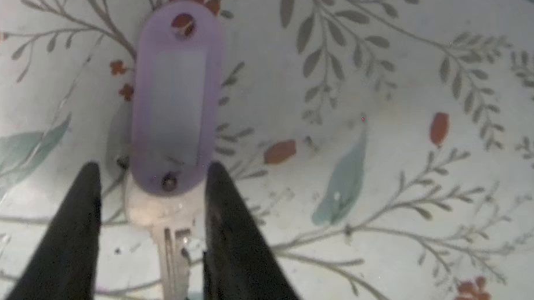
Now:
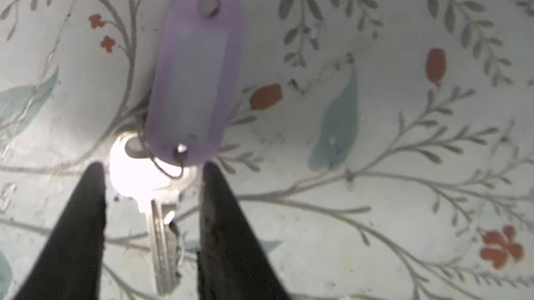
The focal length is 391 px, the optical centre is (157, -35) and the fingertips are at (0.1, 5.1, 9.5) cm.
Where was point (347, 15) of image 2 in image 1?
[367, 77]
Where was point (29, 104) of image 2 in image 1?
[34, 151]
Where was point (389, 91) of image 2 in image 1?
[394, 151]
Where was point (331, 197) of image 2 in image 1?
[329, 250]
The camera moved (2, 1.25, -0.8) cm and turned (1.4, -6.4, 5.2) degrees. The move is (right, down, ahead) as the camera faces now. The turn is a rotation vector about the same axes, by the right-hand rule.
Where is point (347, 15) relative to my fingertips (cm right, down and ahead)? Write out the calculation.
Match in image 1: (367, 77)
Lens distortion: small
Without the rotation = (367, 77) rotated by (-1.4, 6.4, -5.2) degrees = (440, 73)
Parallax in x = 440 − 347 = 93 px
Pixels from centre = 440 − 157 = 283 px
Depth = (focal length × move right − pixels from centre × move ahead) / parallax = (391 × 2 − 283 × (-0.8)) / 93 = (782 − (-226.4)) / 93 = 1008.4 / 93 = 10.8 cm
Right of the camera = (x − centre x) × depth / focal length = (347 − 157) × 10.8 / 391 = 5.2 cm
Down from the camera = (y − centre y) × depth / focal length = (15 − (-35)) × 10.8 / 391 = 1.4 cm
Offset = (right, down, depth) − fingertips = (5.2, 1.4, 10.8) − (0.1, 5.1, 9.5) = (5.1, -3.7, 1.3) cm
Would the fingertips close on that exact spot? no
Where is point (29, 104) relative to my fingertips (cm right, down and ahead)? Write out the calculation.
Match in image 1: (34, 151)
Lens distortion: small
Without the rotation = (34, 151) rotated by (-1.4, 6.4, -5.2) degrees = (97, 166)
Parallax in x = 97 − 29 = 68 px
Pixels from centre = 97 − 157 = -60 px
Depth = (focal length × move right − pixels from centre × move ahead) / parallax = (391 × 2 − (-60) × (-0.8)) / 68 = (782 − 48) / 68 = 734 / 68 = 10.8 cm
Right of the camera ≈ -3.5 cm
Down from the camera ≈ 3.6 cm
Offset = (right, down, depth) − fingertips = (-3.5, 3.6, 10.8) − (0.1, 5.1, 9.5) = (-3.6, -1.5, 1.3) cm
Would the fingertips close on that exact spot? no
